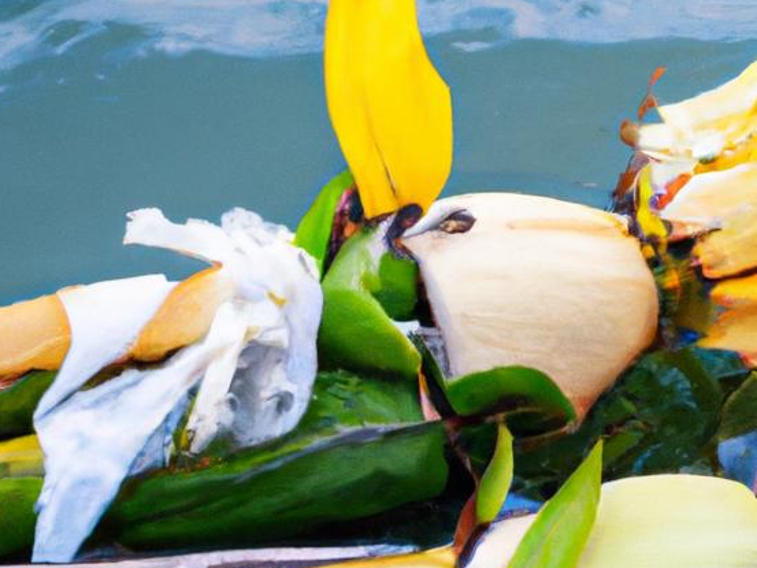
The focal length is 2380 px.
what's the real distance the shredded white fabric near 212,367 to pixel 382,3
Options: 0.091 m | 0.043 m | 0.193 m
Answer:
0.193 m
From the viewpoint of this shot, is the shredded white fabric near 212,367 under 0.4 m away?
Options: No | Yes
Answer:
No
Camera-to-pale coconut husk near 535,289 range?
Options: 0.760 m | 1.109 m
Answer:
1.109 m
